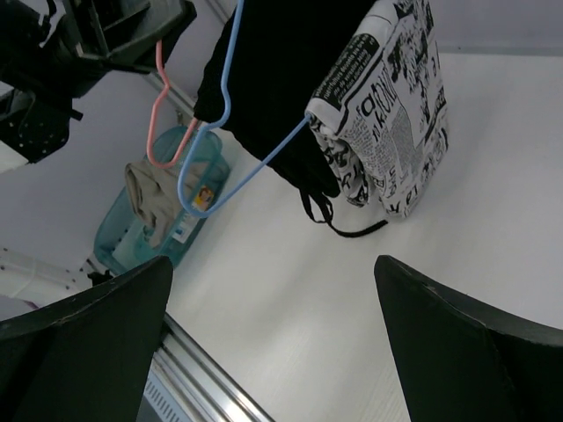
What's the along-axis gap between the gripper tips and the garment at pixel (378, 109)?
[A] 39.3 centimeters [B] 23.5 centimeters
B
To get my fingers lined up with the garment at pixel (378, 109), which way and how far do I move sideways?
[A] right by 10.7 centimeters [B] left by 10.7 centimeters
A
